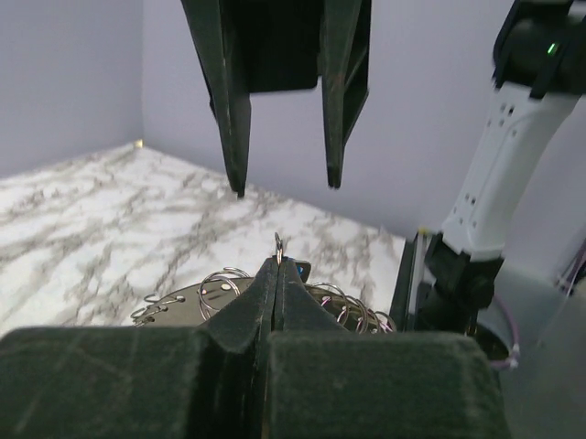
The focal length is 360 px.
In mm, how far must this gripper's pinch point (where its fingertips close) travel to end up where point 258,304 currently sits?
53

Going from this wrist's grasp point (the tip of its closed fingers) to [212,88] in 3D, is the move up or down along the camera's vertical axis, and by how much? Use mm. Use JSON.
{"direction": "up", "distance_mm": 74}

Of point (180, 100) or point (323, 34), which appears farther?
point (180, 100)

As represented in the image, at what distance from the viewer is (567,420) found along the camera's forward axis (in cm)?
42.9

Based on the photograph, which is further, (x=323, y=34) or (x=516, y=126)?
(x=516, y=126)

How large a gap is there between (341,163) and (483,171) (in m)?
0.32

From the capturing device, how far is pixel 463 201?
0.43 meters

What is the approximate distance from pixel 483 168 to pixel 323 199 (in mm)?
472

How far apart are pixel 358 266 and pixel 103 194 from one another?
1.601ft

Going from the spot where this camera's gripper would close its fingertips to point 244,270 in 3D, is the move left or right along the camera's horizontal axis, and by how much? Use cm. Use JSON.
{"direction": "left", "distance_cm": 7.3}

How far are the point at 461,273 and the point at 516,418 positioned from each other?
7.04 inches

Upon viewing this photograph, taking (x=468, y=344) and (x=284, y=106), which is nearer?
(x=468, y=344)

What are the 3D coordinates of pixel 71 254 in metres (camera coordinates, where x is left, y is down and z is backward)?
(0.318, 0.044, -0.506)

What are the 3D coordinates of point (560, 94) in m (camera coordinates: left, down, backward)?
(-0.248, -0.121, -0.331)

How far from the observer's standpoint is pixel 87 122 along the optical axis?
0.78m

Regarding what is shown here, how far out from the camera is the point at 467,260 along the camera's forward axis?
430mm

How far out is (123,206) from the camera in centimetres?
64.5

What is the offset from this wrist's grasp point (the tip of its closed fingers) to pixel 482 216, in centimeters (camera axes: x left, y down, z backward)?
(-22.1, -2.7, -25.8)

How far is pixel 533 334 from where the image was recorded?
560 millimetres

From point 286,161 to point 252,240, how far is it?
0.27 m

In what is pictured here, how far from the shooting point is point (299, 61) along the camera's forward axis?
18.9 centimetres

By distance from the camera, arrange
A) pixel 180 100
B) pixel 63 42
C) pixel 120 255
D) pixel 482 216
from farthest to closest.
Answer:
1. pixel 180 100
2. pixel 63 42
3. pixel 120 255
4. pixel 482 216

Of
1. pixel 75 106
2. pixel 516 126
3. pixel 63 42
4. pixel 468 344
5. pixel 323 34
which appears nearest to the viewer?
pixel 468 344

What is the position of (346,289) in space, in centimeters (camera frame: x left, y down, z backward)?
(-8.1, 10.4, -56.8)

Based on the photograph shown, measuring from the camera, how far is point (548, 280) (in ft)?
2.36

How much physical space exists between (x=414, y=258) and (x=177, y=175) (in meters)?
0.54

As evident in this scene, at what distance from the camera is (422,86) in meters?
0.68
